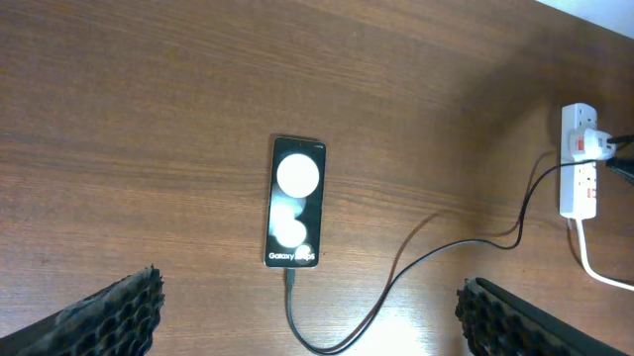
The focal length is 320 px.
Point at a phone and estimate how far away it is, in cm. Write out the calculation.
Location: (298, 162)
Edges: (291, 267), (300, 139)
Span in the image = √((300 - 291)² + (267 - 139)²) = 128 px
Actual span ≈ 16.6 cm
Depth = focal length · actual span / span in the image = 320 · 16.6 / 128 = 41.5 cm
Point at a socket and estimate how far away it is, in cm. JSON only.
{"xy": [578, 182], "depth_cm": 55.6}
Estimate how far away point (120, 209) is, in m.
0.357
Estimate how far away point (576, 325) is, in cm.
56.3
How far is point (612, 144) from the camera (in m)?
0.536
